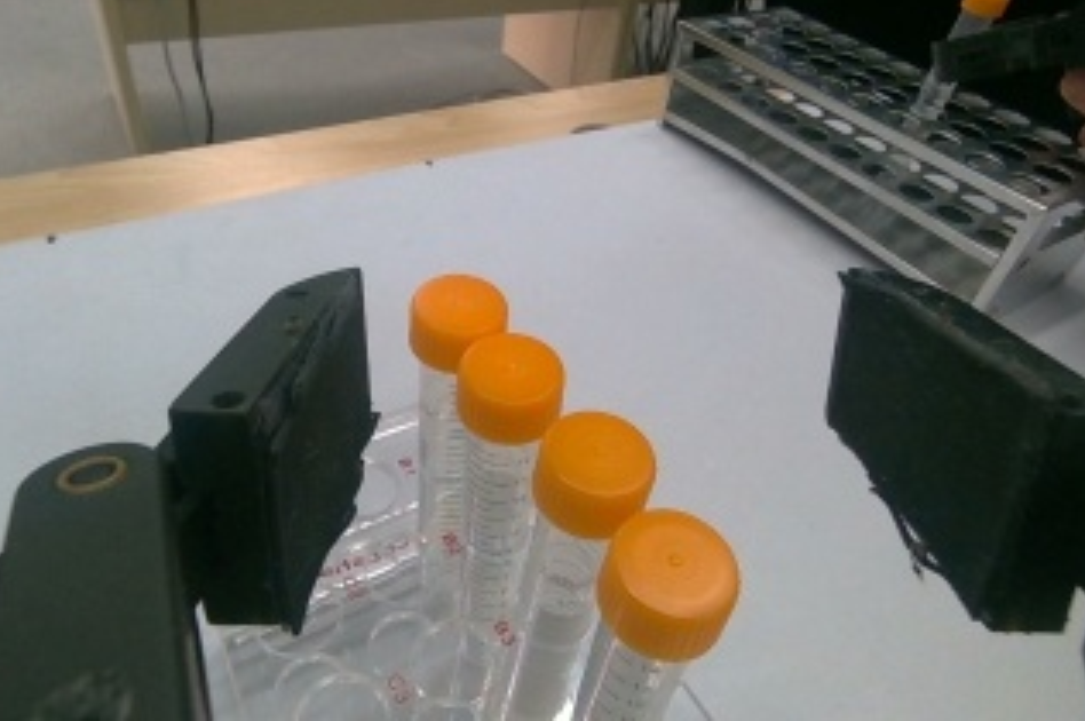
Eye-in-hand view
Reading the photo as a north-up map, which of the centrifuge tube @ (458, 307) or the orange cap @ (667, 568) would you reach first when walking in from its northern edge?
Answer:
the centrifuge tube
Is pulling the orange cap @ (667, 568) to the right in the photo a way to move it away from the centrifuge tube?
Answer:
yes
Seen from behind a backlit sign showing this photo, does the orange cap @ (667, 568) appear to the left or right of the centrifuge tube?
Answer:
left
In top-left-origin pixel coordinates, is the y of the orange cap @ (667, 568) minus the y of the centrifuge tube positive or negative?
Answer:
positive
